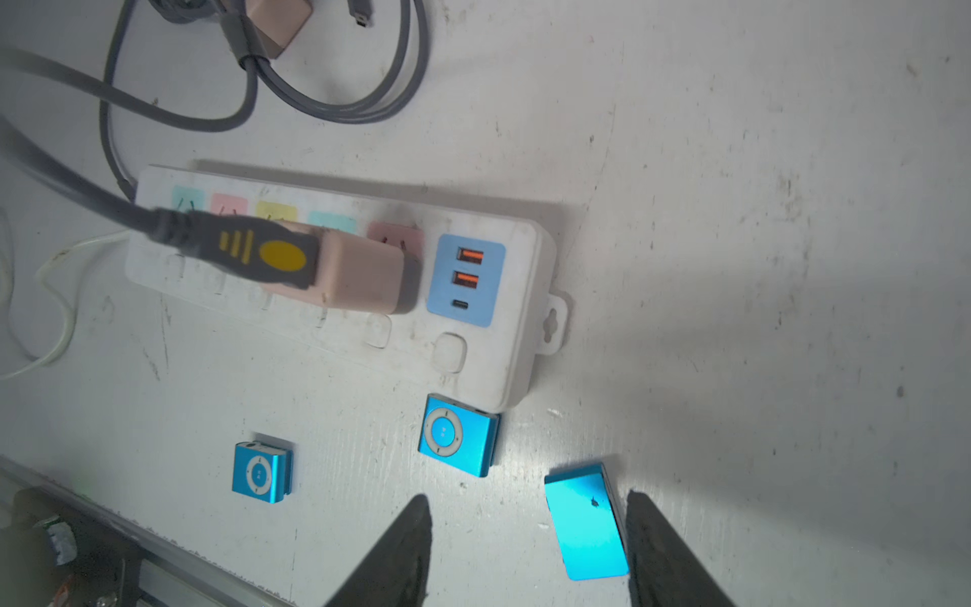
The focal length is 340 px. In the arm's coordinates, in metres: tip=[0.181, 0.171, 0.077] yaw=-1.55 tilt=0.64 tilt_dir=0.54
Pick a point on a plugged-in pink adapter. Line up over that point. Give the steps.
Plugged-in pink adapter: at (369, 276)
Where the gripper would land: (556, 440)
Gap right in the image ≈ -0.059 m
Gap up in the image ≈ 0.065 m
Image right, in the arm's axes = (cos(yaw), sin(yaw)) = (cos(-1.55), sin(-1.55)) = (0.021, -1.000)
Image up, in the arm's axes = (-sin(yaw), cos(yaw)) = (1.000, 0.021)
Move = gap right × image right + gap up × image up = -0.059 × (0.021, -1.000) + 0.065 × (1.000, 0.021) = (0.064, 0.060) m
Goal = tip + move = (0.181, 0.171) + (0.064, 0.060) = (0.245, 0.231) m
Length of the move = √(0.064² + 0.060²) = 0.088 m
Lined up before moving (within 0.02 m)? 0.088 ≥ 0.02, so no
